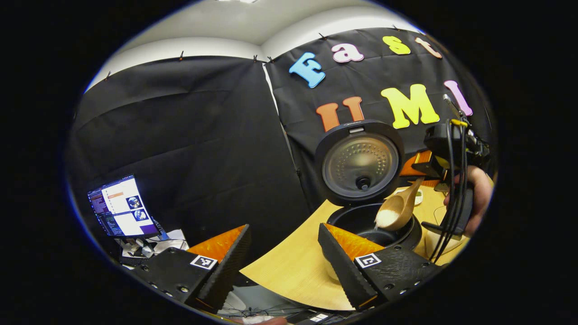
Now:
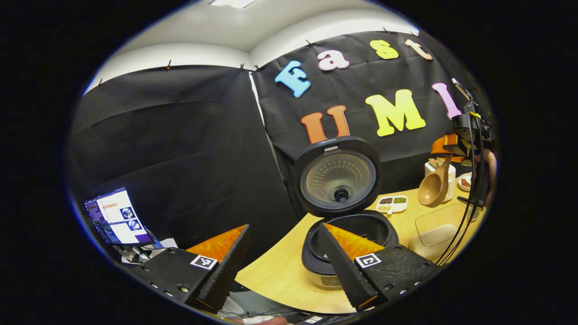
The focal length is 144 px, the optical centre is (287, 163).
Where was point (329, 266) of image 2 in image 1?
hidden
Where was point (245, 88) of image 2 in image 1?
[259, 78]
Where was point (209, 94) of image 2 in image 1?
[222, 83]
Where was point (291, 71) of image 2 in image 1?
[305, 62]
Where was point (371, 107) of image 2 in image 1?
[387, 99]
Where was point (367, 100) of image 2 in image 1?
[383, 92]
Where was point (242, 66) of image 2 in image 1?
[255, 57]
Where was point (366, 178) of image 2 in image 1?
[389, 165]
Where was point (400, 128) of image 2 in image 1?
[415, 121]
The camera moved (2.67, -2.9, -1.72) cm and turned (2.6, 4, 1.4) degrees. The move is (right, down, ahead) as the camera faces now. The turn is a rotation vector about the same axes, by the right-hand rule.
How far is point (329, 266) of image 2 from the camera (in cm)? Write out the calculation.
Match in image 1: hidden, so can't triangulate
Depth by eye ~ 20.3 cm
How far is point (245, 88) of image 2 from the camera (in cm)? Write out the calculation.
Match in image 1: (259, 78)
Lens distortion: too large to triangulate
Depth by eye ~ 96.4 cm
